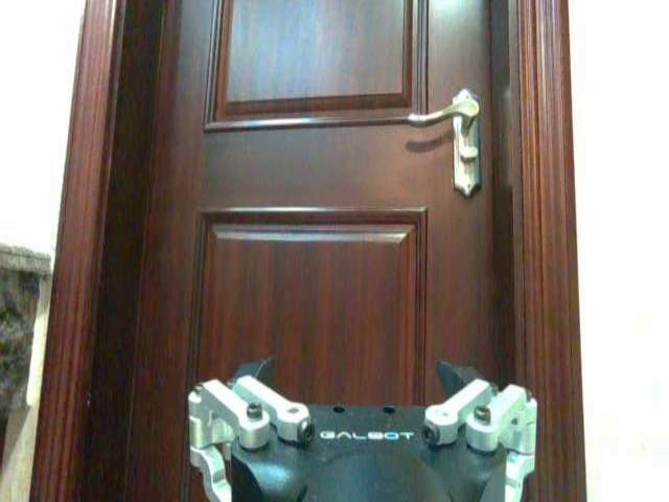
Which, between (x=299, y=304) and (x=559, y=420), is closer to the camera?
(x=559, y=420)

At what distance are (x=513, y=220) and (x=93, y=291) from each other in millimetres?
685

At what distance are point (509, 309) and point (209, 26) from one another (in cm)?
71.2

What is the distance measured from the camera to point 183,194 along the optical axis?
684mm

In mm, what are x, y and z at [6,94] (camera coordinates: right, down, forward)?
(-667, -240, 678)

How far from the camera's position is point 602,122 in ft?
1.593

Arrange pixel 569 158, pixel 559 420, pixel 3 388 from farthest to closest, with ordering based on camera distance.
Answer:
1. pixel 3 388
2. pixel 569 158
3. pixel 559 420

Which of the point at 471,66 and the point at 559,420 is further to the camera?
the point at 471,66

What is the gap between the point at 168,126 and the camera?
2.318 ft

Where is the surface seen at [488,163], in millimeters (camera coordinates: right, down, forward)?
(258, -119, 588)

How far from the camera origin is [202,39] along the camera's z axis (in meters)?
0.719

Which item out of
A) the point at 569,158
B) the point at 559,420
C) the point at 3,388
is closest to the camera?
the point at 559,420

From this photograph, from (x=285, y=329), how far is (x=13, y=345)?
43.4cm

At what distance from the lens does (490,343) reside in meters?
0.558

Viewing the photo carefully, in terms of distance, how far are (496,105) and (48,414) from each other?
84.2cm

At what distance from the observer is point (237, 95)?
2.269 ft

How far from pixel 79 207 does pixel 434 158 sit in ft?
2.062

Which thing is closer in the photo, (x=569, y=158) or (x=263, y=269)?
(x=569, y=158)

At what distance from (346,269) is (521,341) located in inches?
11.43

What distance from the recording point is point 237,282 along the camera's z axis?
2.127ft

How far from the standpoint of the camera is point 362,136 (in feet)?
2.101

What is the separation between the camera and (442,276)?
589 millimetres

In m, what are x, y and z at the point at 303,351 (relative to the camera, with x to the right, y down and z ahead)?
(-0.066, 0.131, 0.615)
